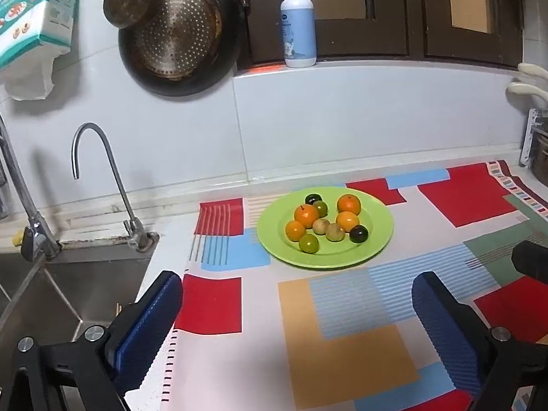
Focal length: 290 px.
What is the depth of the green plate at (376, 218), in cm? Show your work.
Actual span ≈ 21.6 cm
Edge pixels: (256, 227), (392, 227)
Span in the image = 392 − 256 = 136 px
Depth = focal length × actual span / span in the image = 290 × 21.6 / 136 = 46.1 cm
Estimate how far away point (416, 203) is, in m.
0.508
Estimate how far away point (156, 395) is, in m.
0.220
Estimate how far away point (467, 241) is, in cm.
39.4
